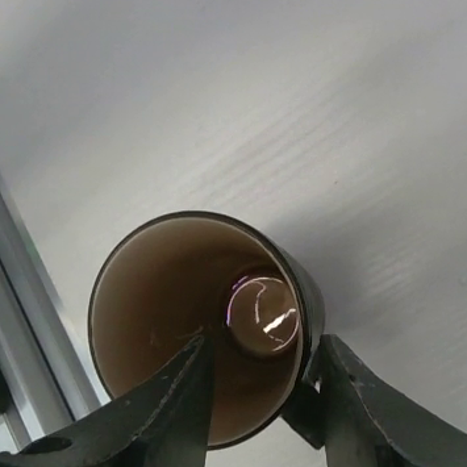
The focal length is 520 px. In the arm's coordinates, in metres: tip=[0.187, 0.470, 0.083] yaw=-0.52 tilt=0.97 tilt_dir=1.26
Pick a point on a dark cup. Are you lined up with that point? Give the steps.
Dark cup: pixel (175, 304)
Going straight down, the gripper lands at: (316, 335)
Offset right in the picture ≈ -0.043 m
Offset up in the picture ≈ 0.012 m
Picture right, in the arm's axes = (cos(yaw), sin(yaw)) = (cos(-0.52), sin(-0.52)) = (0.868, -0.497)
Picture up, in the arm's axes = (-sin(yaw), cos(yaw)) = (0.497, 0.868)
Move = offset right × picture right + offset up × picture up = -0.043 × (0.868, -0.497) + 0.012 × (0.497, 0.868) = (-0.031, 0.032) m
Goal = tip + move = (0.187, 0.470) + (-0.031, 0.032) = (0.156, 0.502) m
Length of the move = √((-0.031)² + 0.032²) = 0.045 m
Lined up (within 0.02 m)? 0.045 ≥ 0.02, so no
